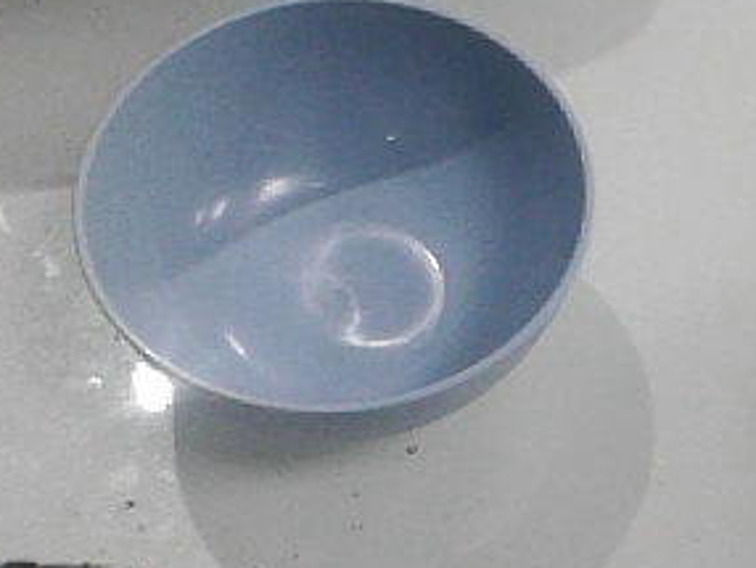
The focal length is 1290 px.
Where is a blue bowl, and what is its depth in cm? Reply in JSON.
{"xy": [331, 199], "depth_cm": 39.5}
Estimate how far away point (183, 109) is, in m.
0.364
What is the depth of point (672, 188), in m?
0.409
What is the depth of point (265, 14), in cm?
36.7
